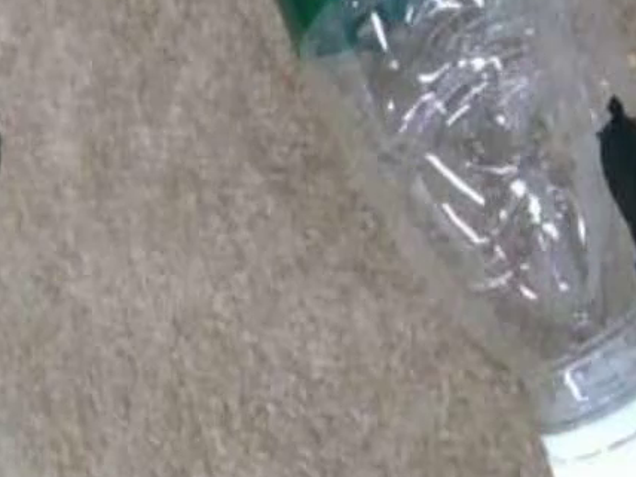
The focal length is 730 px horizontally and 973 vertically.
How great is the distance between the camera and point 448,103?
0.146 meters

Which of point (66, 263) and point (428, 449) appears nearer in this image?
point (428, 449)

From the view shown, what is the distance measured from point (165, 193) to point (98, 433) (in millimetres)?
69

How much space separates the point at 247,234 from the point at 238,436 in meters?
0.047

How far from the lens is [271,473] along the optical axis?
8.91 inches

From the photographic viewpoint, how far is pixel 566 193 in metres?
0.147

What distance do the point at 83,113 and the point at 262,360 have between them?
0.297ft

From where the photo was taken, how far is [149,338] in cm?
24.1

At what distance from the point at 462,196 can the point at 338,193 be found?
0.223 ft

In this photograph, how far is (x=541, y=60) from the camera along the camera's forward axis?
0.477 ft

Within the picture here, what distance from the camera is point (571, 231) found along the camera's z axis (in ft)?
0.486

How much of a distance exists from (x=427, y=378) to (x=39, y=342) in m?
0.142

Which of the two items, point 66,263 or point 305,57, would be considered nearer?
point 305,57

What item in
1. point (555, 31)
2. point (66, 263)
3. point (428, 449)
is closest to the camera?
point (555, 31)

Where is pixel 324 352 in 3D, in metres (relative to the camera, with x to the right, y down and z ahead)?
(0.001, 0.025, 0.217)

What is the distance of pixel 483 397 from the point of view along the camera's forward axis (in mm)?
200

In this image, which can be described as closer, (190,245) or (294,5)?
(294,5)

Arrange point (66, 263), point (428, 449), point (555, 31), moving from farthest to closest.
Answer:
point (66, 263) > point (428, 449) > point (555, 31)

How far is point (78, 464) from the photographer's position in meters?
0.256

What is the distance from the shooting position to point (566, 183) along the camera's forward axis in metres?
0.147

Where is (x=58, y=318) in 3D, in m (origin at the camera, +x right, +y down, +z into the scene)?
(-0.093, 0.022, 0.256)

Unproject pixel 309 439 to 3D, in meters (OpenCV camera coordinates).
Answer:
(-0.003, 0.044, 0.221)

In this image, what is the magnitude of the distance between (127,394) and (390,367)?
93 mm
